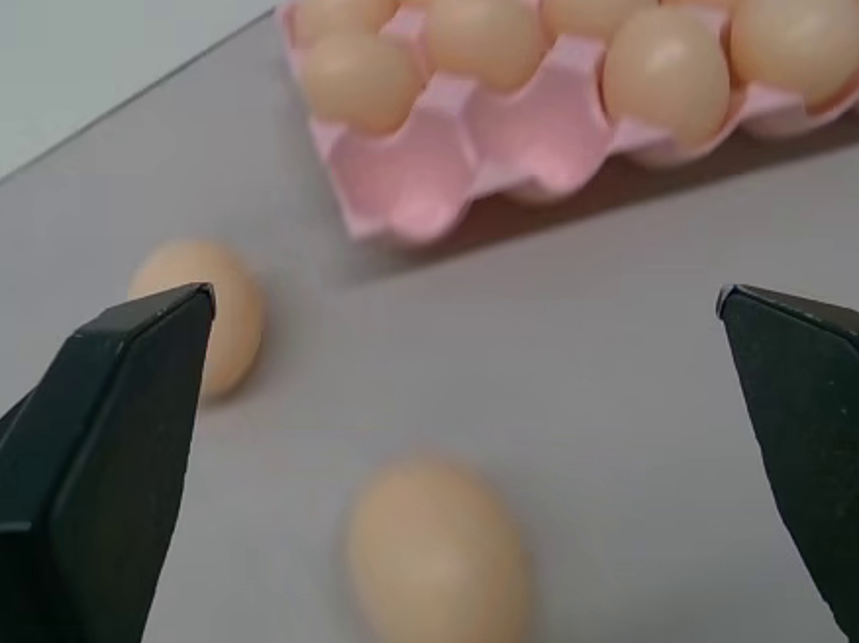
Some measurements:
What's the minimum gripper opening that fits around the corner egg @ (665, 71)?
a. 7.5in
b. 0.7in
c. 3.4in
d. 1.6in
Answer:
d
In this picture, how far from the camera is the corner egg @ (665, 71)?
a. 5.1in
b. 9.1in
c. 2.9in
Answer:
b
